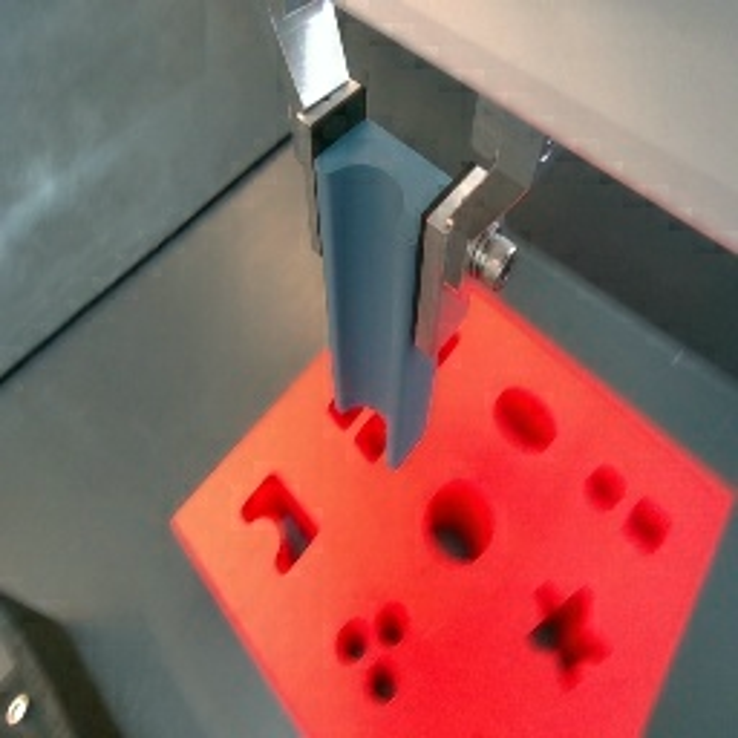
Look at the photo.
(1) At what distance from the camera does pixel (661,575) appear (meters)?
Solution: 0.234 m
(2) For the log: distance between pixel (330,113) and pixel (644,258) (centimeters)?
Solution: 31.3 cm
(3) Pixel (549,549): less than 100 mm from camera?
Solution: no
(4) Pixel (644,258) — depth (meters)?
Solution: 0.343 m
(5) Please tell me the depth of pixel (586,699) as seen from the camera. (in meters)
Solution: 0.211 m
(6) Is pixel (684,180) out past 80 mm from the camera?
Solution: no
